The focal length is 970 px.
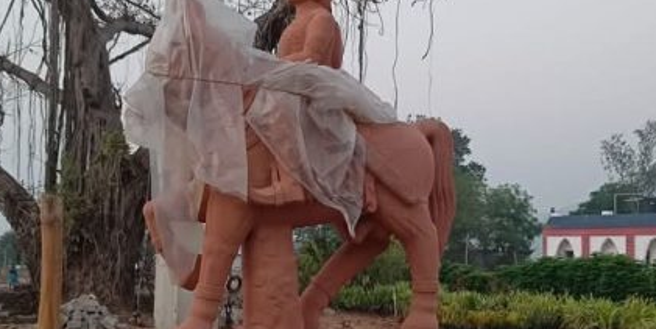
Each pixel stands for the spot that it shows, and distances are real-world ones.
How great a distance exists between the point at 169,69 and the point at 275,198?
0.60m

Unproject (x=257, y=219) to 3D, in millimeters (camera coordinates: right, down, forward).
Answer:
(-263, 204, 3632)

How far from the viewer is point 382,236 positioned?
3.96 metres

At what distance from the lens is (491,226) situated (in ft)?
153

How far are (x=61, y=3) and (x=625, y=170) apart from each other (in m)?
40.3

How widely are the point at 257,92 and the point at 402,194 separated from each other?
0.70 m

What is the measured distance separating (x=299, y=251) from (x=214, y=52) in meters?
13.5

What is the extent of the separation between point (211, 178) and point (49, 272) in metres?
1.04

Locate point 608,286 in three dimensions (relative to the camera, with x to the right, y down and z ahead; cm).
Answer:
(445, 193, 1541)

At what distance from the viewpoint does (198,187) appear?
11.8ft

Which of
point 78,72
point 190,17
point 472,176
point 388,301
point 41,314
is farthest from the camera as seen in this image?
point 472,176

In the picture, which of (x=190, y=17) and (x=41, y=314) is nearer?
(x=41, y=314)

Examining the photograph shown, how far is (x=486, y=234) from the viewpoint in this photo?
46.6m

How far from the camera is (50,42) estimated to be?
13054mm

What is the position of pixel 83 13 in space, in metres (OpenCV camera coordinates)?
(-3.53, -2.17, 14.08)

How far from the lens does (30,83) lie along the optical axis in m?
14.8

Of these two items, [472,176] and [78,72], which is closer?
[78,72]

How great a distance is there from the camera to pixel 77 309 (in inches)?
502

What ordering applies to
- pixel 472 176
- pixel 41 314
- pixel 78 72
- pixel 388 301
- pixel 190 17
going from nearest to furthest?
pixel 41 314
pixel 190 17
pixel 78 72
pixel 388 301
pixel 472 176

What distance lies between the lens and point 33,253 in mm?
15473

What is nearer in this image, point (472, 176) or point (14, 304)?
point (14, 304)

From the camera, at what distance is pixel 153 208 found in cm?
367

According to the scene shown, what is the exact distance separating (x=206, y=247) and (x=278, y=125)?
0.51 m
